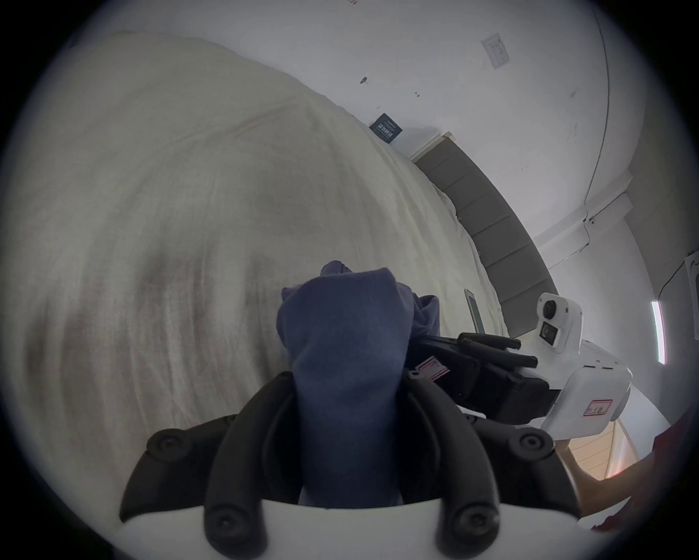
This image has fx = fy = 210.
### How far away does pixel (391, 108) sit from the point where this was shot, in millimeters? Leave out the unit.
847

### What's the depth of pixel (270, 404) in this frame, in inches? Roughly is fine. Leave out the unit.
3

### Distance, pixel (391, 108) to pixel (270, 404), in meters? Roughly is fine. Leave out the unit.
1.28

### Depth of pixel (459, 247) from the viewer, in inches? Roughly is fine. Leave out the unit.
27

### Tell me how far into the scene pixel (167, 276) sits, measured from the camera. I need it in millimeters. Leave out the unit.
85

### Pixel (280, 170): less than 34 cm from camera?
yes

